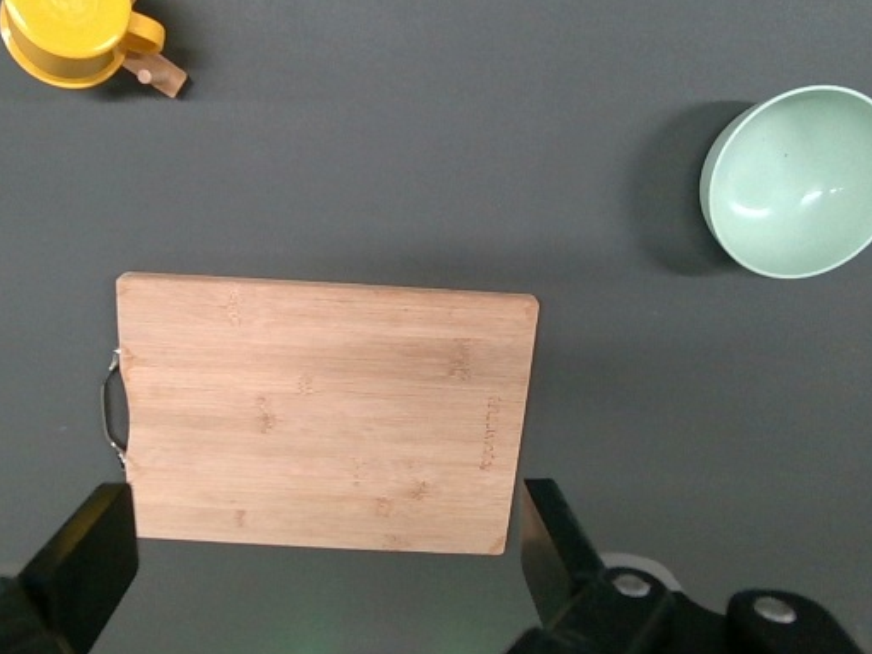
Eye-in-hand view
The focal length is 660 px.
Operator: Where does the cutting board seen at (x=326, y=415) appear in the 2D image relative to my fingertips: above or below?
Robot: above
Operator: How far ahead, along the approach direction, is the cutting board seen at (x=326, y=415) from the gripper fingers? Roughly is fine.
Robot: 38 cm
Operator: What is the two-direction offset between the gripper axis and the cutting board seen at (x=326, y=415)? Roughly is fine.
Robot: 3 cm to the left, 9 cm down
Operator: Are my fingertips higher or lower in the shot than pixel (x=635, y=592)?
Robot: higher
